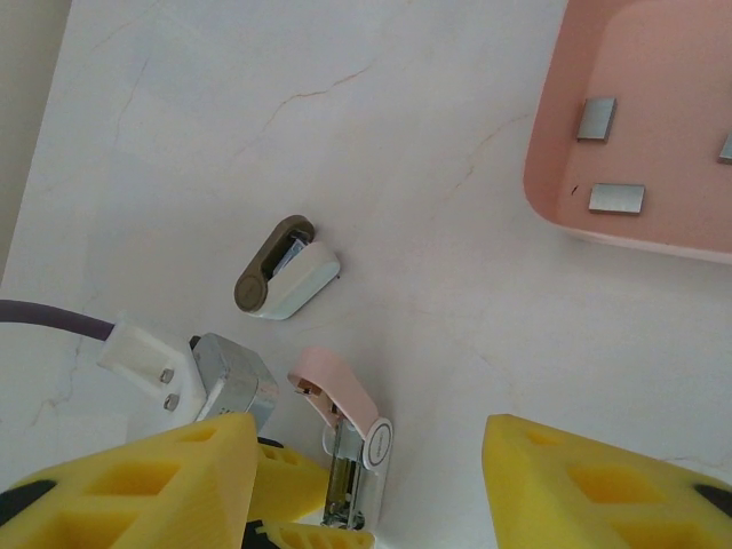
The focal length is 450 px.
Find the gripper displacement, left-right and up-down in the camera view, that aligns it with the staples. Use millimeters. No need to be exact. Return JSON. Use signs: + is left and up.
Answer: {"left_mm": -108, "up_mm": 15}
Is the robot's tool lined up with the brown-and-white stapler, allowing 30 mm of error? Return JSON.
Answer: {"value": false}
Looking at this frame, how far are the fingertips from the pink tray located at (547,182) (millimeters)? No need to be exact. Return JSON.
Answer: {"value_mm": 149}
Given the gripper's current pointing direction, how far ahead of the fingertips is the brown-and-white stapler (millimeters)? No need to be exact. Return JSON.
Answer: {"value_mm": 164}
I need the approach-axis distance from the fingertips to the staples. Use millimeters. No need to be exact. Return JSON.
Answer: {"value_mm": 121}
